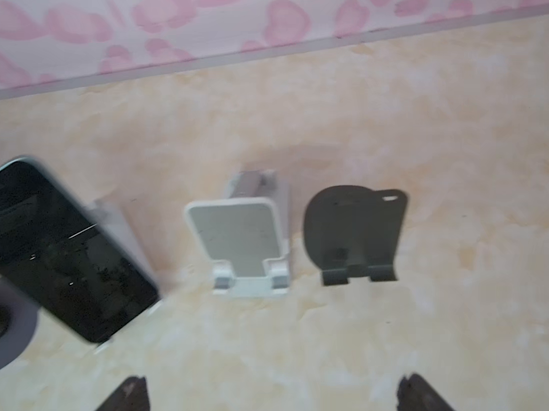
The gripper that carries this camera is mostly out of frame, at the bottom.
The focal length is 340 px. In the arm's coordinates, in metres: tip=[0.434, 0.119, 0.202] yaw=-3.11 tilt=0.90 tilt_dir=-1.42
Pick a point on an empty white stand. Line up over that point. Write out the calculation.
Empty white stand: pixel (245, 235)
Spot straight below the gripper: (308, 379)
Offset right in the picture ≈ -0.038 m
Offset up in the picture ≈ 0.091 m
Picture right, in the arm's axes = (cos(yaw), sin(yaw)) = (cos(-3.11), sin(-3.11)) = (-1.000, -0.032)
Picture up, in the arm's axes = (-sin(yaw), cos(yaw)) = (0.032, -1.000)
Move = offset right × picture right + offset up × picture up = -0.038 × (-1.000, -0.032) + 0.091 × (0.032, -1.000) = (0.041, -0.090) m
Goal = tip + move = (0.434, 0.119) + (0.041, -0.090) = (0.475, 0.029) m
Length of the move = √(0.041² + (-0.090)²) = 0.099 m
Lined up before moving (within 0.02 m)? 0.099 ≥ 0.02, so no
